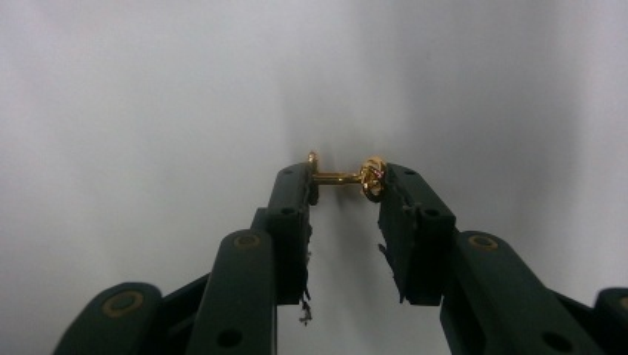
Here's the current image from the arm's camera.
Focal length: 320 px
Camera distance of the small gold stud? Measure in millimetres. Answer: 108
